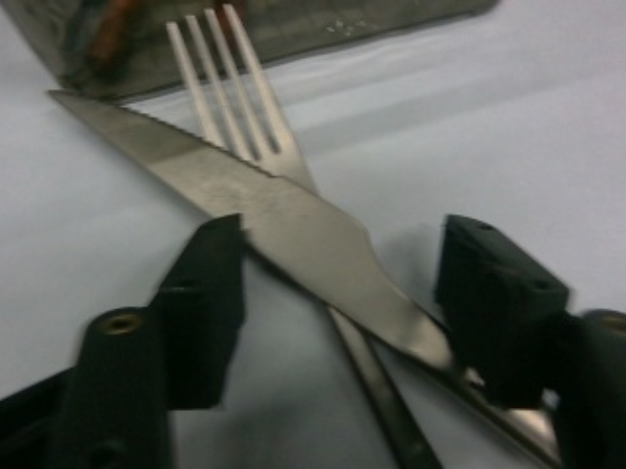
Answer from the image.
Estimate the distance from the camera to point x=466, y=20. (Unit: millimetres) Roughly is fine.
149
I want to know how far point x=466, y=20 is from the crossed knife at x=280, y=219. (Unit: millimetres) Roughly is fine.
104
What is the depth value of the crossed knife at x=280, y=219 (millimetres)? Roughly is fine.
105
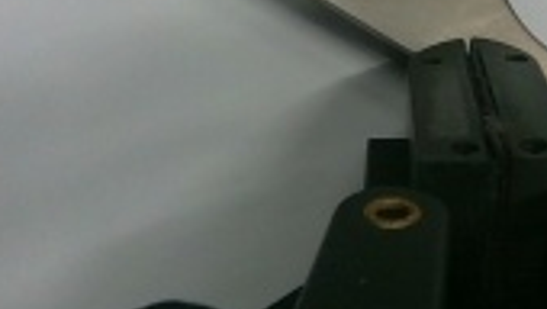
Estimate the distance from the camera to point x=484, y=194. (Unit: millimetres) Roughly is fine.
72
I want to know how far point x=278, y=27 is from point x=384, y=133. (Unit: millimetres) Roughly is fine.
22
What is the depth value of point x=506, y=300 (millimetres)? Roughly is fine.
75
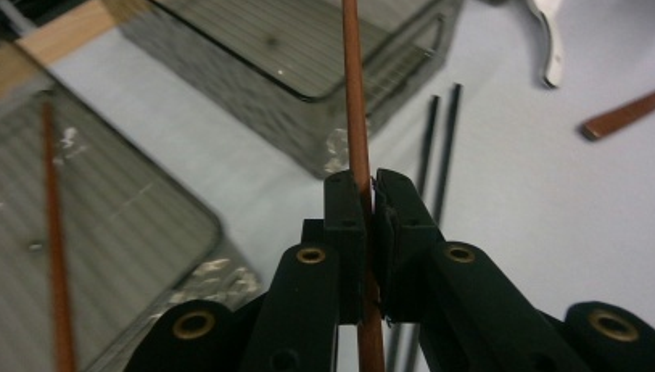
Estimate the distance from the camera to point x=47, y=293. (Unit: millimetres) Roughly is fine.
204
I want to know how far point x=37, y=145 is from point x=89, y=158. (Unit: millimetres) Roughly is fine.
45
What is the depth value of point x=123, y=282 (millimetres)? Roughly is fine.
205
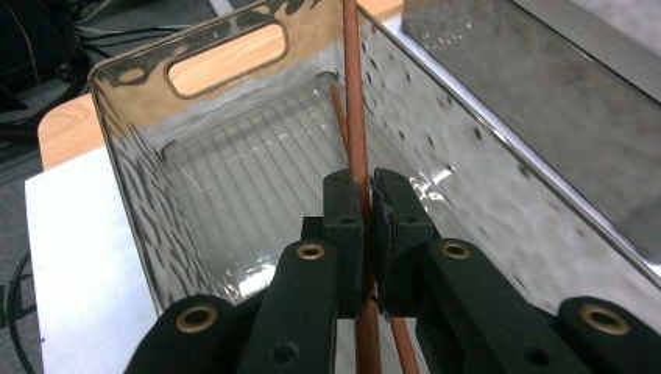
Estimate the distance from the camera to point x=286, y=240. (Unit: millimetres) Roughly is fine.
211
I want to know how far point x=443, y=315 is from point x=286, y=240. (Unit: millimetres) Roughly is fine.
153
What is the depth value of point x=519, y=33 (millimetres)? Roughly is fine.
195
